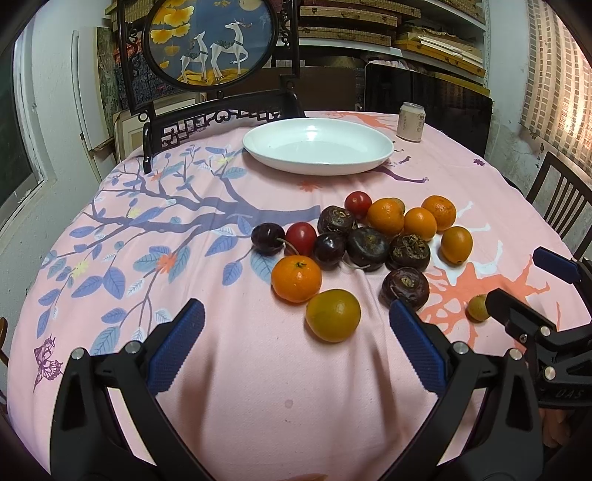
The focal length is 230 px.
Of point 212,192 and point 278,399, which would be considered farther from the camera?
point 212,192

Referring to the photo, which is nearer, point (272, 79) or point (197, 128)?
point (197, 128)

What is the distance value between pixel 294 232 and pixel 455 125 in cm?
147.9

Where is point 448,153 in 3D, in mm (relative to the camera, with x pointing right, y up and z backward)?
(350, 186, -412)

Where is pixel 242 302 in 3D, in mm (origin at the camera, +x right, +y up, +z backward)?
(-42, -53, -170)

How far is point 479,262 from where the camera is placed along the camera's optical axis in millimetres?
189

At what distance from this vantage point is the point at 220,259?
0.651 ft

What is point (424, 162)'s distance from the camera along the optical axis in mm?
364

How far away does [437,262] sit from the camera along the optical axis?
196 millimetres

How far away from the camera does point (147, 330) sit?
0.145m

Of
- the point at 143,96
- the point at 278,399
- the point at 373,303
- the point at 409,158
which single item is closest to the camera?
the point at 278,399

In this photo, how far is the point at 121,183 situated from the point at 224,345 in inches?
15.43

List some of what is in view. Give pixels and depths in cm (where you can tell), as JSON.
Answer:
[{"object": "yellow-orange fruit", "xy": [333, 315], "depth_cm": 13.1}, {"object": "round deer painting", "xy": [211, 41]}, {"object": "drink can", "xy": [411, 121], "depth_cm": 42.8}, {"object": "empty white oval plate", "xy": [318, 145], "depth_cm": 39.5}, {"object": "table", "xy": [259, 370], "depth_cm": 13.1}]

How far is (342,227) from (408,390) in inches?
5.97

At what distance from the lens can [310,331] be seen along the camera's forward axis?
15.3 centimetres

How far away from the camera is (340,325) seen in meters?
0.130

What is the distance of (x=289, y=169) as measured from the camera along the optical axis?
28.6 cm

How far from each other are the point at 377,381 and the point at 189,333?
4.67 inches
